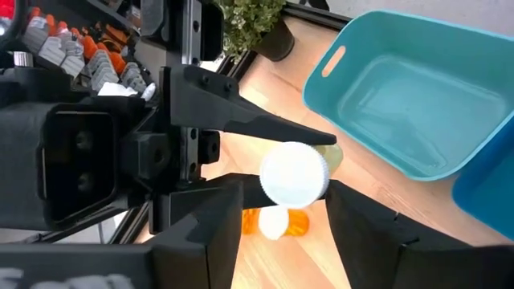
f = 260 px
Would the white cap make it through a 4.8 centimetres-wide passage?
[a] No [b] Yes
-> [b] Yes
Which is closer: the teal bin, the white cap?
[a] the white cap [b] the teal bin
-> [a] the white cap
